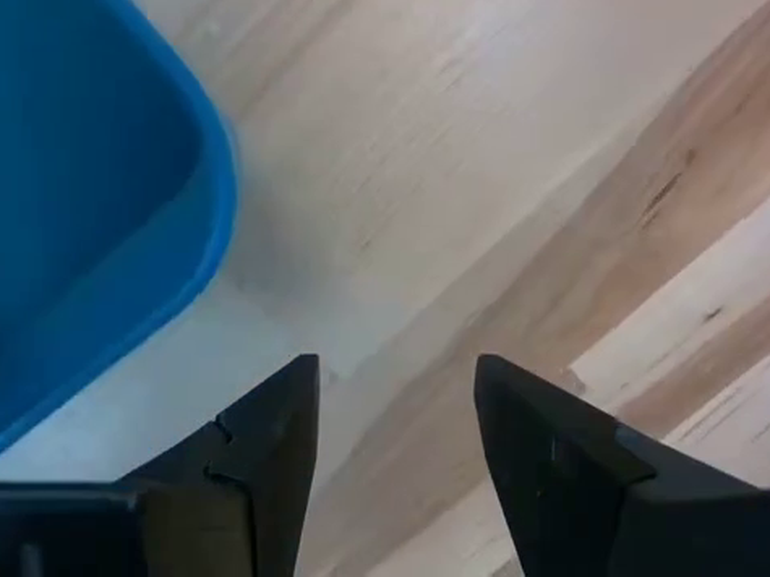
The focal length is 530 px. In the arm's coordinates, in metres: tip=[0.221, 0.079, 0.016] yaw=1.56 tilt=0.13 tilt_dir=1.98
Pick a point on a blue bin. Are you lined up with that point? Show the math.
Blue bin: at (68, 149)
Spot straight below the gripper: (381, 324)
Offset right in the picture ≈ -0.073 m
Offset up in the picture ≈ 0.046 m
Picture right, in the arm's axes = (cos(yaw), sin(yaw)) = (cos(1.56), sin(1.56)) = (0.011, 1.000)
Picture up, in the arm's axes = (-sin(yaw), cos(yaw)) = (-1.000, 0.011)
Move = offset right × picture right + offset up × picture up = -0.073 × (0.011, 1.000) + 0.046 × (-1.000, 0.011) = (-0.047, -0.072) m
New position = tip + move = (0.221, 0.079) + (-0.047, -0.072) = (0.174, 0.007) m
Length of the move = √((-0.047)² + (-0.072)²) = 0.086 m
Lined up (within 0.02 m)? 0.086 ≥ 0.02, so no
